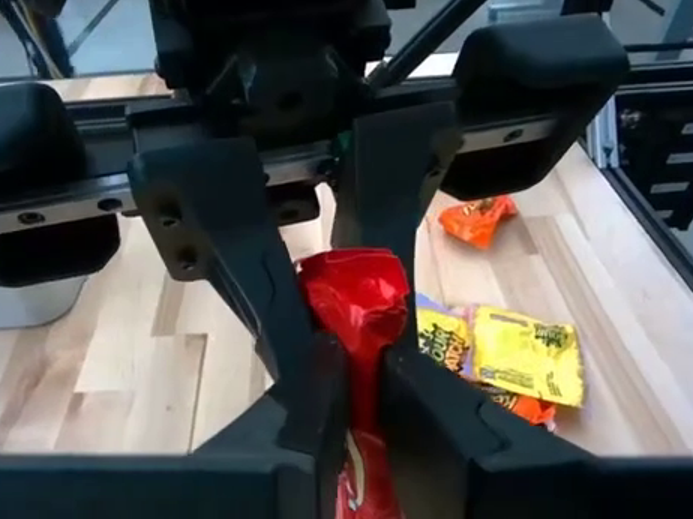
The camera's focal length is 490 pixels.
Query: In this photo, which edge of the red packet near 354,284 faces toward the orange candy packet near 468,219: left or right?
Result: Right.
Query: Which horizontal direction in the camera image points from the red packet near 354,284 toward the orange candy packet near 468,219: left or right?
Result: Right.
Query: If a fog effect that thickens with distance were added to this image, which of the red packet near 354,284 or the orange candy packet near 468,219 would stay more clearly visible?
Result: The red packet.
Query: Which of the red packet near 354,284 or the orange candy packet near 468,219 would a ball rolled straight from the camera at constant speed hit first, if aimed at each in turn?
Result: The red packet.
